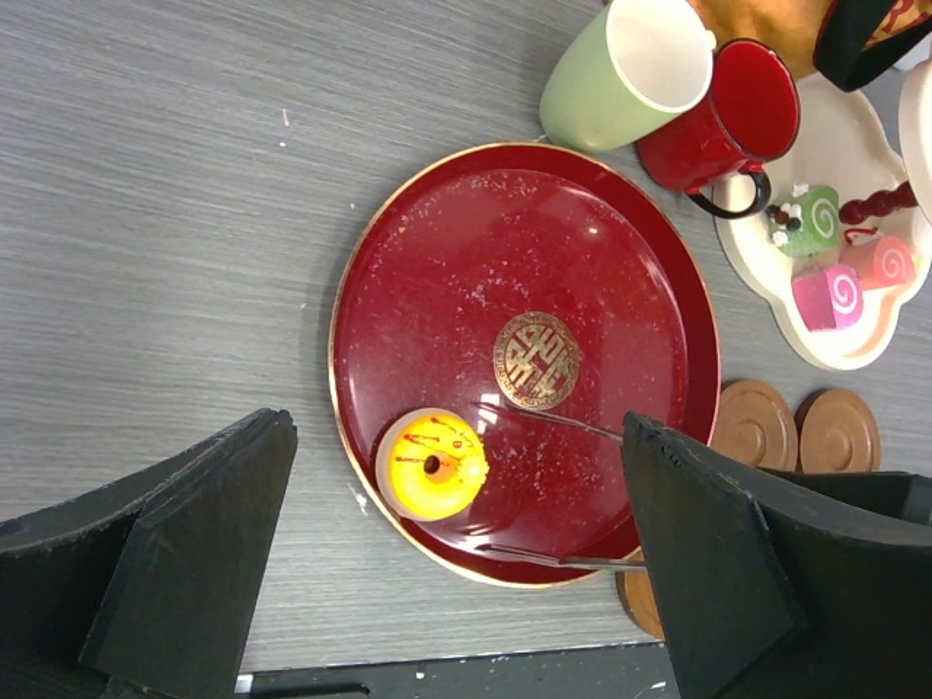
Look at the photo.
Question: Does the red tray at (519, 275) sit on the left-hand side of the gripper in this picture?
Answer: no

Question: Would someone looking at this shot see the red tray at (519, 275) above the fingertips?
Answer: yes

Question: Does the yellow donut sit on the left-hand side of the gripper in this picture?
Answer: yes

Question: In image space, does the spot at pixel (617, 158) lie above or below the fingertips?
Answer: above

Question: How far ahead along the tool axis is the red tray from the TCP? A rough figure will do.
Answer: approximately 0.22 m

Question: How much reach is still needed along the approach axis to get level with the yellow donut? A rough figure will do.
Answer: approximately 0.09 m

